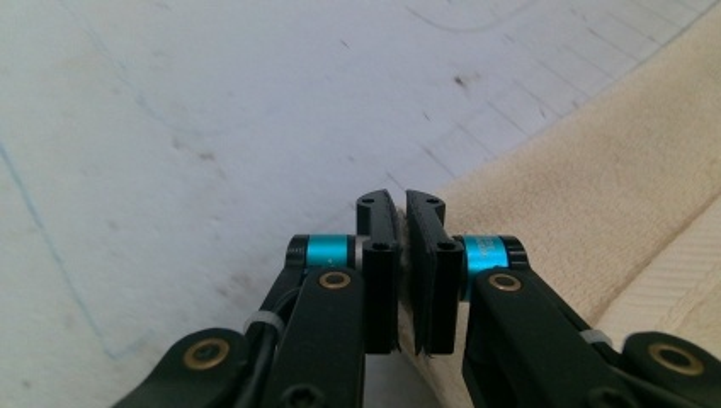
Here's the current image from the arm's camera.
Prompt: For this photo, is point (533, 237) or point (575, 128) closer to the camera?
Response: point (533, 237)

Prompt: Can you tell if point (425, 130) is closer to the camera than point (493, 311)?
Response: no

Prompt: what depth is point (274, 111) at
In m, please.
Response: 0.156 meters

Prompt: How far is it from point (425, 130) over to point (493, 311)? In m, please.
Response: 0.103 meters

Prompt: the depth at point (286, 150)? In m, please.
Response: 0.148 meters

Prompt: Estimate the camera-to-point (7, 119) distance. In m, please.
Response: 0.151 meters

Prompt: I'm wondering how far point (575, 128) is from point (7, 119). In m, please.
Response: 0.238 meters

